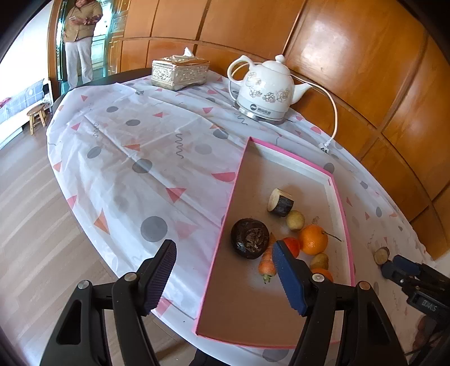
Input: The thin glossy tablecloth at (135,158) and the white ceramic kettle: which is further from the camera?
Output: the white ceramic kettle
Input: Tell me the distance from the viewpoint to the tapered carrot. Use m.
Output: 0.164 meters
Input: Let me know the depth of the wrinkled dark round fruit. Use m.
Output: 0.172 meters
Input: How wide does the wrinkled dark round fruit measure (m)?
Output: 0.042 meters
